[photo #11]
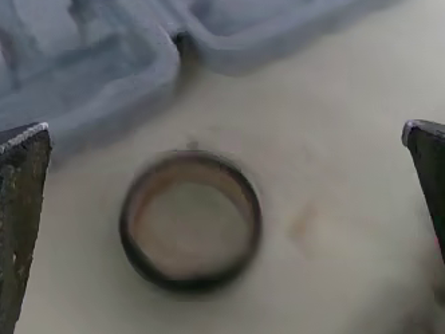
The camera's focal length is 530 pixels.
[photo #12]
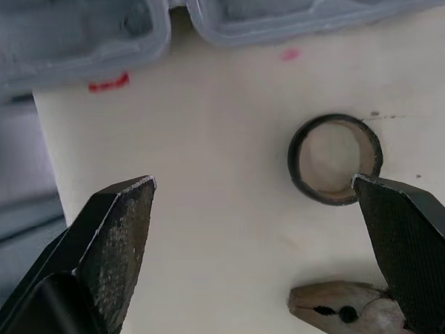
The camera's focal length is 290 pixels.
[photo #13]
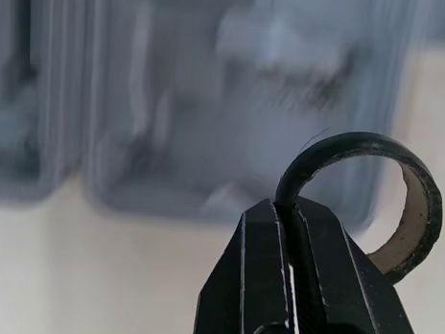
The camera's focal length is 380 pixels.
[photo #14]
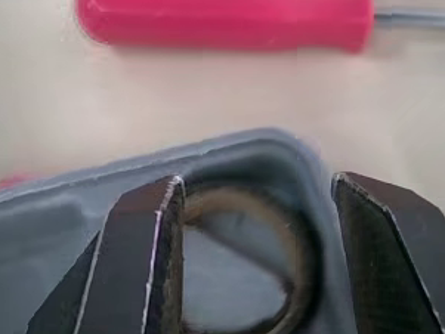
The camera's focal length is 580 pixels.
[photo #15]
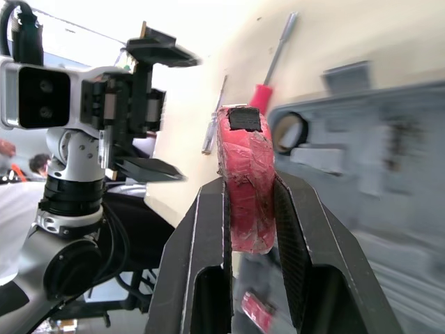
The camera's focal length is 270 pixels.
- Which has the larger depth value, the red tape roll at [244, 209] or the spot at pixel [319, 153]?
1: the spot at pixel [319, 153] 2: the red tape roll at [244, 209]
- 1
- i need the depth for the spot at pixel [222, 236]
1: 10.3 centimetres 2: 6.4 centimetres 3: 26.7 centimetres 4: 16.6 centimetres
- 2
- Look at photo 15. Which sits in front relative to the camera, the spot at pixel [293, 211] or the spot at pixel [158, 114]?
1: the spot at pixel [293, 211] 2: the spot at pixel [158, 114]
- 1
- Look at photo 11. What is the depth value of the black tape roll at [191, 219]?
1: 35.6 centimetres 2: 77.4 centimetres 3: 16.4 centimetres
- 3
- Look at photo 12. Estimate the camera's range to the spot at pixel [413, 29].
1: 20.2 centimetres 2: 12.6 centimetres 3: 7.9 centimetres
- 2
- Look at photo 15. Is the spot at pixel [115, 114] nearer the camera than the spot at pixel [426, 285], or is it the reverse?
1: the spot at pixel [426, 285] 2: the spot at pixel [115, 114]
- 1
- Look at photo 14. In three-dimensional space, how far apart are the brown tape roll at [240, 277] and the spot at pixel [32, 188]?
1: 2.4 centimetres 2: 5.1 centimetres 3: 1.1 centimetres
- 2
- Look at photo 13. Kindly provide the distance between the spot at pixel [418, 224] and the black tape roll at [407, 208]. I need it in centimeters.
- 0.6 centimetres
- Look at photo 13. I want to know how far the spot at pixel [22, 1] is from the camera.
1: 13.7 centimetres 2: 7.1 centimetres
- 1
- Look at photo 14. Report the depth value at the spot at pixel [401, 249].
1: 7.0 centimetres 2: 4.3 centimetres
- 1
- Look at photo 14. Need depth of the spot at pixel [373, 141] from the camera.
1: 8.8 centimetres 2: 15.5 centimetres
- 2
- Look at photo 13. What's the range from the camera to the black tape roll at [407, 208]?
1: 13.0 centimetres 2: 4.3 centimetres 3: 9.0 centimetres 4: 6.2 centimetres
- 3
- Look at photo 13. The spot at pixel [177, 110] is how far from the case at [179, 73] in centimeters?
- 1.4 centimetres
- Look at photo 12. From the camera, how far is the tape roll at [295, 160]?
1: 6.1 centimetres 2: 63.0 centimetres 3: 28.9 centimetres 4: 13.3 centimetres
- 4
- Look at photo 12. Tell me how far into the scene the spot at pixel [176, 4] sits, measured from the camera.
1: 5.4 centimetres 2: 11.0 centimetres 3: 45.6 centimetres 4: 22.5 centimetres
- 2
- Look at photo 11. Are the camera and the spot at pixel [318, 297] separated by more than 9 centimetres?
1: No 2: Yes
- 2
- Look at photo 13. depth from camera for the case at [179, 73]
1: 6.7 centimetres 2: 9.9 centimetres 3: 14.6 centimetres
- 3
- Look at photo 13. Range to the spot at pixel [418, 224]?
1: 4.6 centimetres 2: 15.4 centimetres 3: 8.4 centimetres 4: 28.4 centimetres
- 3
